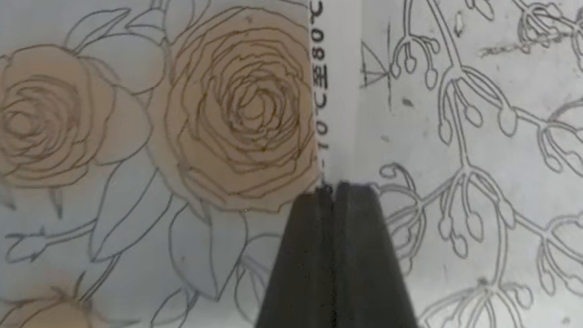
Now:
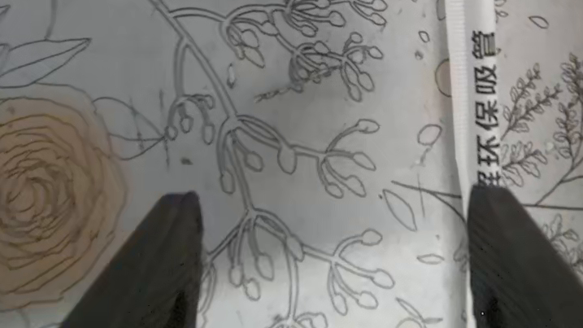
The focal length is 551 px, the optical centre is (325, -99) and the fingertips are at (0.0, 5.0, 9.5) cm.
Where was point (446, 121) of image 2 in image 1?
out of view
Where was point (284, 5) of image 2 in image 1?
out of view
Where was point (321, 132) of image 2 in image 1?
[545, 99]
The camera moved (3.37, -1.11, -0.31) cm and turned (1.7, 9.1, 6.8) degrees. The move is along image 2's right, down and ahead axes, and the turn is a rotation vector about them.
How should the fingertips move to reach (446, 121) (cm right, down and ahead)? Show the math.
In image 1: out of view, so can't triangulate
Depth ~ 13.4 cm
Right of the camera ~ 2.9 cm
Down from the camera ~ 5.0 cm
From the fingertips = (right, down, depth) - fingertips = (2.9, 5.0, 13.4) - (0.0, 5.0, 9.5) = (2.9, 0.0, 3.9) cm
If I closed now, would that point be between the fingertips? no
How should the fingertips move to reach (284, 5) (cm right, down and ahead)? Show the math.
In image 1: out of view, so can't triangulate
Depth ~ 12.7 cm
Right of the camera ~ -0.9 cm
Down from the camera ~ 2.2 cm
From the fingertips = (right, down, depth) - fingertips = (-0.9, 2.2, 12.7) - (0.0, 5.0, 9.5) = (-0.9, -2.8, 3.2) cm
If I closed now, would that point be between the fingertips? no
